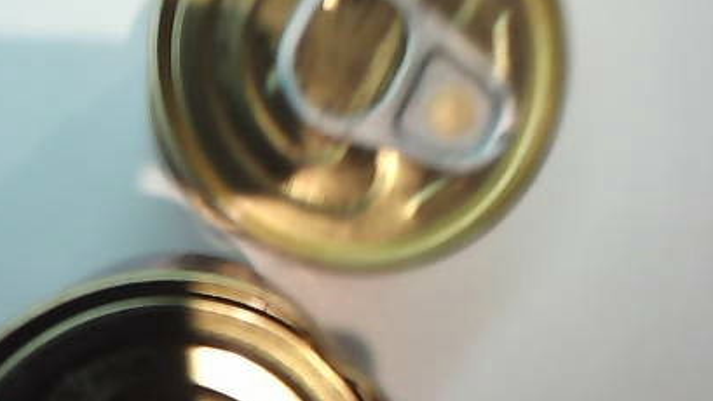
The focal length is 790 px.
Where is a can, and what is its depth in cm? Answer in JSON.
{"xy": [358, 53], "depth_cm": 10.3}
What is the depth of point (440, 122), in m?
0.104
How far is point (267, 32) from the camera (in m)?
0.102
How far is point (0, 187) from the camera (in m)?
0.164
